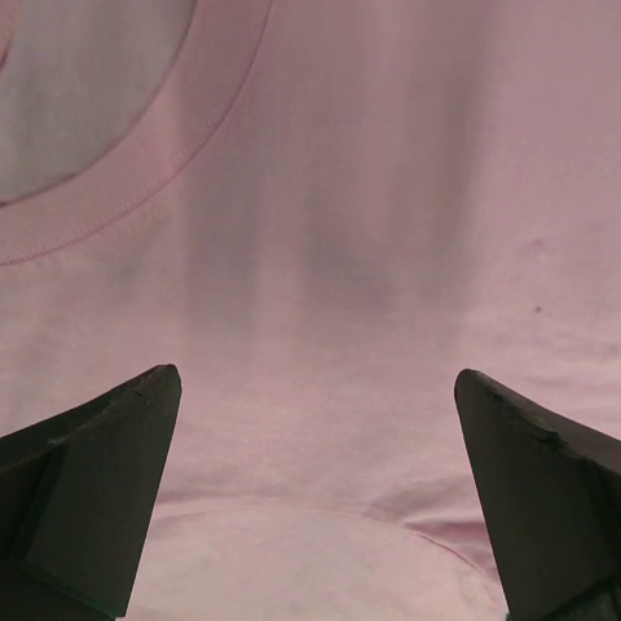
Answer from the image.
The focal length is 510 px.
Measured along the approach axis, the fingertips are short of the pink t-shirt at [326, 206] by 2.0 in.
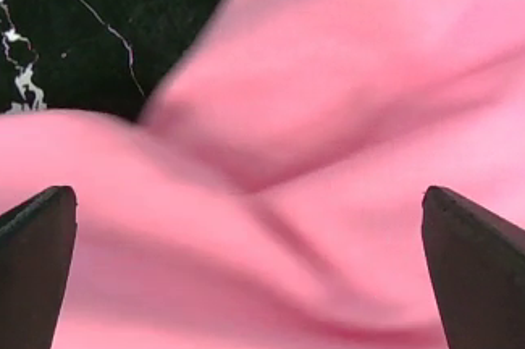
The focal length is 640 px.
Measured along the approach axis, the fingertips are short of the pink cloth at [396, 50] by 4.1 in.
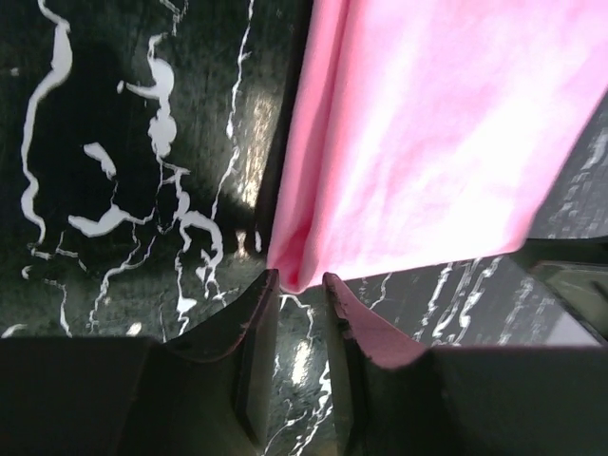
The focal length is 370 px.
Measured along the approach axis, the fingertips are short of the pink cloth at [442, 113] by 2.4 in.
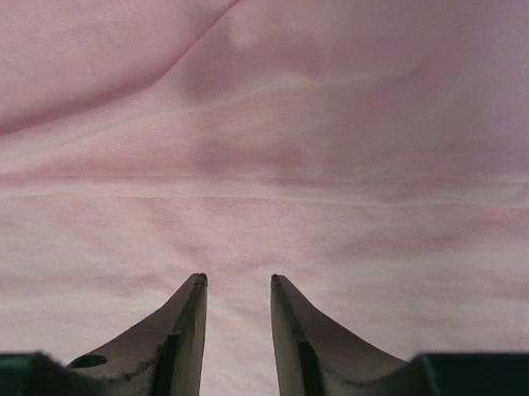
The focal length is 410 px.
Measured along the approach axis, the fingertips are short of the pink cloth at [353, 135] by 2.1 in.
